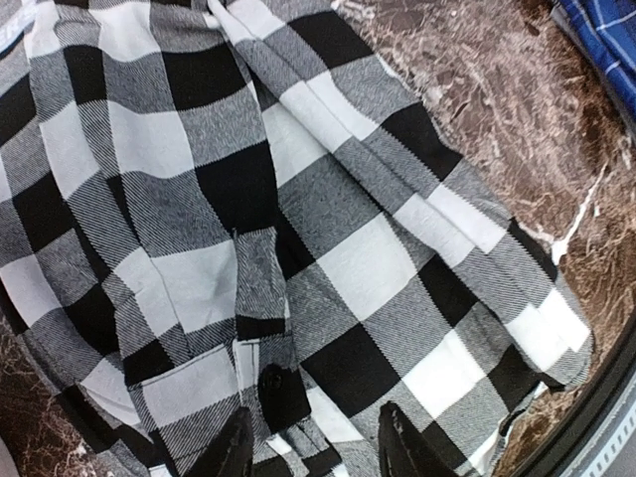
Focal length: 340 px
**Question:** In this picture, how far from the camera is the point at [242, 93]? [centimetres]
**Answer:** 15.4

**Question:** Depth reading at the point at [169, 46]? [centimetres]
**Answer:** 15.2

**Question:** From the camera, how far is the point at [384, 281]? [centimetres]
**Answer:** 16.5

**Question:** Say the depth of the point at [184, 233]. [centimetres]
**Answer:** 13.7

**Question:** Depth reading at the point at [130, 93]? [centimetres]
**Answer:** 14.2

